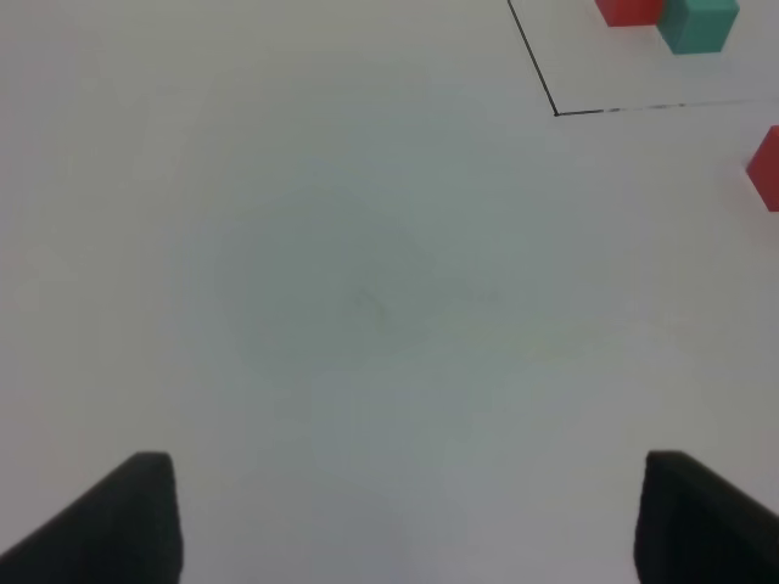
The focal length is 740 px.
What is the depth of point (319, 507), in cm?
34.4
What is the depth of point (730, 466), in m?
0.36
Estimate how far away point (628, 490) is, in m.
0.35
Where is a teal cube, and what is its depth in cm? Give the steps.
Pixel: (694, 24)
Opposite edges: (657, 27), (730, 27)
Size in pixels = 730 - 657 = 73 px
Actual size ~ 5.3 cm
Distance from the camera = focal length * actual size / size in pixels = 740 * 5.3 / 73 = 53.7 cm
